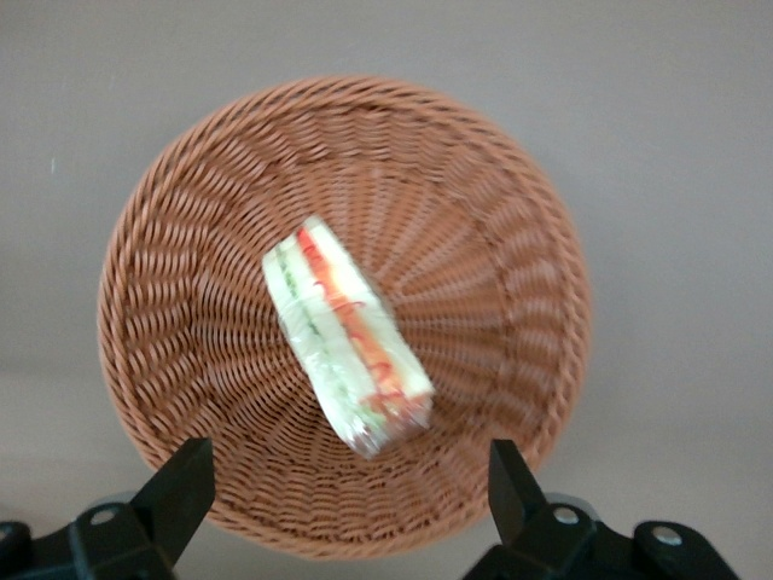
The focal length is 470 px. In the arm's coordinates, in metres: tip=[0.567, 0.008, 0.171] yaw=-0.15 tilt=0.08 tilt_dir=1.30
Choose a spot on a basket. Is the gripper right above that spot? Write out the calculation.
Basket: pixel (483, 242)
Spot straight below the gripper: (360, 408)
Offset right in the image ≈ 0.079 m
Offset up in the image ≈ 0.075 m
Image right, in the arm's axes = (cos(yaw), sin(yaw)) = (cos(-0.15), sin(-0.15)) = (0.989, -0.149)
Image up, in the arm's axes = (-sin(yaw), cos(yaw)) = (0.149, 0.989)
Move = offset right × image right + offset up × image up = 0.079 × (0.989, -0.149) + 0.075 × (0.149, 0.989) = (0.089, 0.062) m
New position = tip + move = (0.567, 0.008) + (0.089, 0.062) = (0.656, 0.070) m
Distance to move = √(0.089² + 0.062²) = 0.108 m
Lined up (within 0.02 m)? 0.108 ≥ 0.02, so no
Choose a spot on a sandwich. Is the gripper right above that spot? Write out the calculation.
Sandwich: pixel (348, 340)
Spot straight below the gripper: (360, 408)
Offset right in the image ≈ -0.007 m
Offset up in the image ≈ 0.025 m
Image right, in the arm's axes = (cos(yaw), sin(yaw)) = (cos(-0.15), sin(-0.15)) = (0.989, -0.149)
Image up, in the arm's axes = (-sin(yaw), cos(yaw)) = (0.149, 0.989)
Move = offset right × image right + offset up × image up = -0.007 × (0.989, -0.149) + 0.025 × (0.149, 0.989) = (-0.003, 0.026) m
New position = tip + move = (0.567, 0.008) + (-0.003, 0.026) = (0.564, 0.034) m
Distance to move = √((-0.003)² + 0.026²) = 0.026 m
Lined up (within 0.02 m)? 0.026 ≥ 0.02, so no
